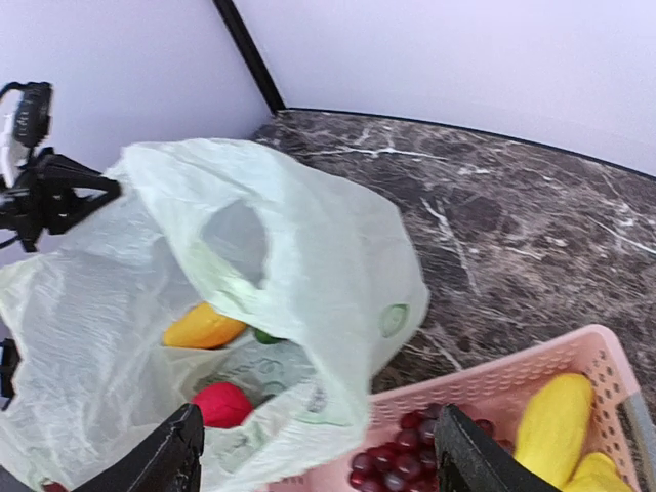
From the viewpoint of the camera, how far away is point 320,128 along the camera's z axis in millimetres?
670

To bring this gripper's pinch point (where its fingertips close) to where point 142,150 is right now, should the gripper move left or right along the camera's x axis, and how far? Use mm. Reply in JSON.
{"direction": "left", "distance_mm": 112}

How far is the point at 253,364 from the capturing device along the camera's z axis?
39.4cm

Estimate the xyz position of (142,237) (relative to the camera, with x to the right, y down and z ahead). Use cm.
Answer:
(-16.4, -0.9, 30.0)

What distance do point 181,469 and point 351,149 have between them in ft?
1.876

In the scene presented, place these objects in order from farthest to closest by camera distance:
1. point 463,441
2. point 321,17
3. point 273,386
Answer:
point 321,17
point 273,386
point 463,441

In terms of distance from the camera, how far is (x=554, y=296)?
12.31 inches

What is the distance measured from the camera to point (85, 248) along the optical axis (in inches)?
10.93

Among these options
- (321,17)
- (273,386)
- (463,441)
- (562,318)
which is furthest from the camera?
(321,17)

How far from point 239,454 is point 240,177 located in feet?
0.621

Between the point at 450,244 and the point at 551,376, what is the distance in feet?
0.642

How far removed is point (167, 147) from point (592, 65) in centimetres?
49.7

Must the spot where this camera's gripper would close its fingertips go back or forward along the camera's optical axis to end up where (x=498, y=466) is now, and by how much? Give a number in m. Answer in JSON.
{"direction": "back", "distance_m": 0.035}

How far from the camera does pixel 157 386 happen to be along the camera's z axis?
366 mm

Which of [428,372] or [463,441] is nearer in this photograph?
[463,441]

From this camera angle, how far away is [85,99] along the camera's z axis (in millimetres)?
514

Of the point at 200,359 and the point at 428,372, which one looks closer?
the point at 428,372

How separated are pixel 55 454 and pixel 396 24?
0.675 meters

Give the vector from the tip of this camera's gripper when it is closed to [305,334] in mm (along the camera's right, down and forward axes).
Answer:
(-6, -17, 44)

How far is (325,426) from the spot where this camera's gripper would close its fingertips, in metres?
0.086

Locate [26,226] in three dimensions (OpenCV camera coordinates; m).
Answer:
(-0.263, -0.019, 0.239)

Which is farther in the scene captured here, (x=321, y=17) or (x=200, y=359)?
(x=321, y=17)

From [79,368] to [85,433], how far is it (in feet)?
0.190

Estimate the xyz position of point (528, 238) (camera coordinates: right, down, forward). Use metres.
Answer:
(0.248, -0.010, 0.366)

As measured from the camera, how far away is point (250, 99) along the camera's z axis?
0.787 metres

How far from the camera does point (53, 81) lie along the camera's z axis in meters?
0.456

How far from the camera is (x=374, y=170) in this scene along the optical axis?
53.2 cm
